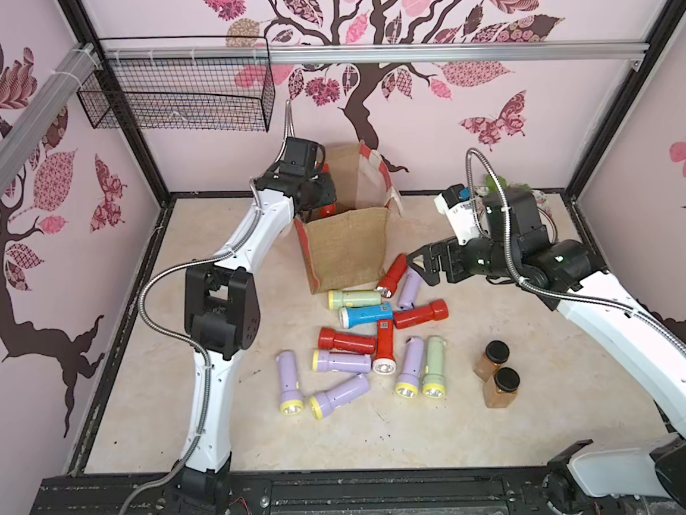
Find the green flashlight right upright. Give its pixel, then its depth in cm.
(434, 387), 85.3 cm
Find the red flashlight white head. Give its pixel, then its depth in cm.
(385, 364), 88.6 cm
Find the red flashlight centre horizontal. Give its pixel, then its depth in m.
(329, 339), 0.914 m
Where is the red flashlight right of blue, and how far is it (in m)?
(438, 309), 0.955 m
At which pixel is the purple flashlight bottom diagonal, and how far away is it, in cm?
(320, 404), 82.3 cm
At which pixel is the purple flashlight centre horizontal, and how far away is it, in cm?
(322, 361), 87.7 cm
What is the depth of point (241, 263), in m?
0.603
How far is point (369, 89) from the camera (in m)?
1.044
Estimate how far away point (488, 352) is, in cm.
82.6
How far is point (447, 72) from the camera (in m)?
1.017
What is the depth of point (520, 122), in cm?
113.6
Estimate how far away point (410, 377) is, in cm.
86.8
